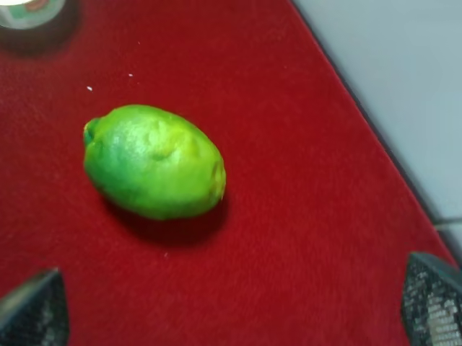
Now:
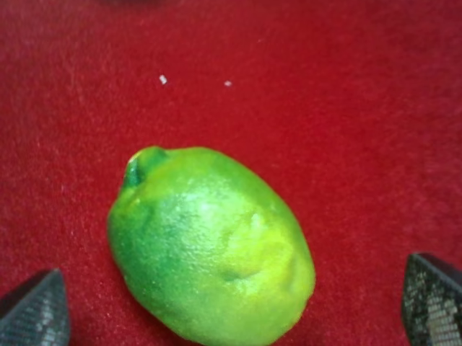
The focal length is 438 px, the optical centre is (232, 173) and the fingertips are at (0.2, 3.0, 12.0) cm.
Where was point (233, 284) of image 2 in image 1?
[162, 161]
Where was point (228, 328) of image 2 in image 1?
[170, 187]
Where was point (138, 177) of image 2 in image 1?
[91, 136]
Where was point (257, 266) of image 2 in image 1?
[171, 147]
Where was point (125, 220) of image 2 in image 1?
[91, 156]
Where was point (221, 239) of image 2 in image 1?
[144, 139]
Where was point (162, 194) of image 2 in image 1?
[104, 132]
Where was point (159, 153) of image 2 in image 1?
[97, 119]
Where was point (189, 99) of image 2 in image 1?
[111, 93]
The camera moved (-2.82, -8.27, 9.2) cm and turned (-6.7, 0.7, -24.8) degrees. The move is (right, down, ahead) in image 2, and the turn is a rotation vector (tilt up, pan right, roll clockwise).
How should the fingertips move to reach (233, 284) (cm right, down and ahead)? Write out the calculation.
Match in image 1: (162, 161)
Lens distortion: small
Corrected for the turn = (162, 161) rotated by (6.7, -0.7, 24.8) degrees = (178, 81)
Disparity in y = 81 - 284 = -203 px
Pixels from centre = 81 - 173 = -92 px
Depth = (focal length * move down - pixels from centre * move ahead) / disparity = (438 * (-8.27) - (-92) * 9.2) / (-203) = (-3622.26 - (-846.4)) / (-203) = -2775.86 / (-203) = 13.7 cm
Right of the camera = (x - centre x) * depth / focal length = (233 - 232) * 13.7 / 438 = 0.0 cm
Down from the camera = (y - centre y) * depth / focal length = (284 - 173) * 13.7 / 438 = 3.5 cm
Offset = (right, down, depth) - fingertips = (0.0, 3.5, 13.7) - (0.2, 3.0, 12.0) = (-0.2, 0.5, 1.7) cm
Would the fingertips close on that exact spot? maybe
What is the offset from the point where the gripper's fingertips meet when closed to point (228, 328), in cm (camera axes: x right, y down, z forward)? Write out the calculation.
Match in image 1: (170, 187)
Lens distortion: small
Corrected for the turn = (170, 187) rotated by (6.7, -0.7, 24.8) degrees = (175, 109)
Disparity in y = 109 - 328 = -219 px
Pixels from centre = 109 - 173 = -64 px
Depth = (focal length * move down - pixels from centre * move ahead) / disparity = (438 * (-8.27) - (-64) * 9.2) / (-219) = (-3622.26 - (-588.8)) / (-219) = -3033.46 / (-219) = 13.9 cm
Right of the camera = (x - centre x) * depth / focal length = (228 - 232) * 13.9 / 438 = -0.1 cm
Down from the camera = (y - centre y) * depth / focal length = (328 - 173) * 13.9 / 438 = 4.9 cm
Offset = (right, down, depth) - fingertips = (-0.1, 4.9, 13.9) - (0.2, 3.0, 12.0) = (-0.3, 1.9, 1.9) cm
Would the fingertips close on that exact spot? no
